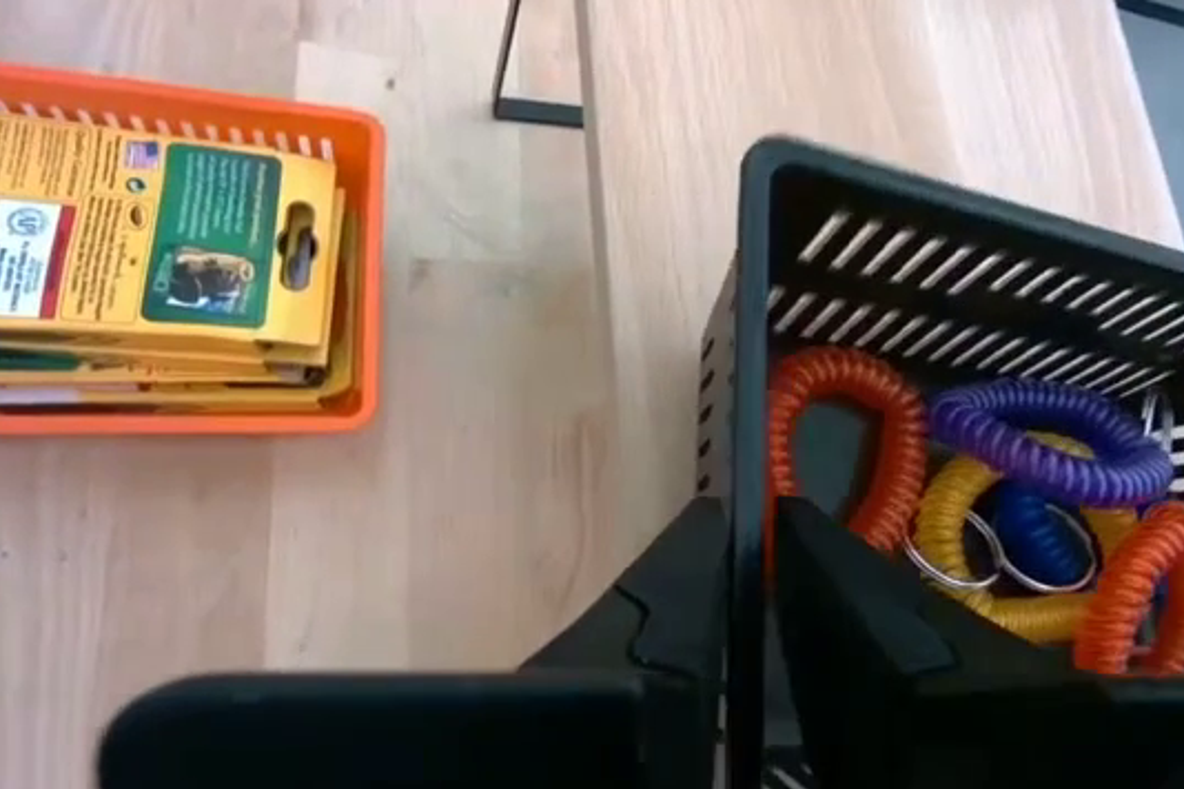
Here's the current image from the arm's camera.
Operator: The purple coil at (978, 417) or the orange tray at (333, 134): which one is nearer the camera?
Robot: purple coil
